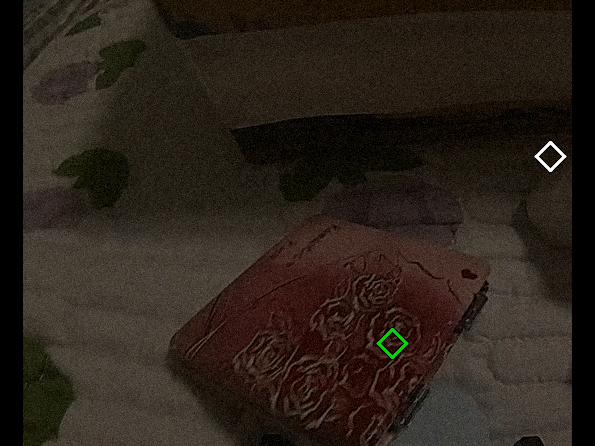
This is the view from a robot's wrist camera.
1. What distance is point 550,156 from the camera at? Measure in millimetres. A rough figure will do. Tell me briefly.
I'd say 159 millimeters.
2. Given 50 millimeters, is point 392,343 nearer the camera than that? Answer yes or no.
no
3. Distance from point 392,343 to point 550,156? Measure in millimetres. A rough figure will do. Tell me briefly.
Approximately 106 millimeters.
